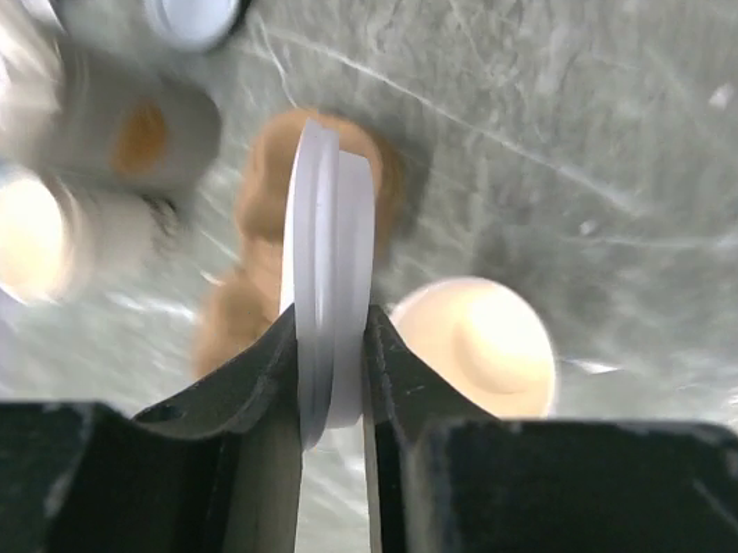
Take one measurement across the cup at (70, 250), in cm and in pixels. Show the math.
True size ≈ 8.1 cm
Opposite edges: (61, 298), (84, 188)
Size in the image = √((84 - 61)² + (298 - 188)²) = 112 px
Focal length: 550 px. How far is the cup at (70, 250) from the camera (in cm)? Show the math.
Distance from the camera = focal length · true size / size in the image = 550 · 8.1 / 112 = 39.8 cm
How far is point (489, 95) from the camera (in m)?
0.38
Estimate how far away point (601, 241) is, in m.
0.34
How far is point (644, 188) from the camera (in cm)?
33.6
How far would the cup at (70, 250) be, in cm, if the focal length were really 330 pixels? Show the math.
Distance from the camera = focal length · true size / size in the image = 330 · 8.1 / 112 = 23.9 cm
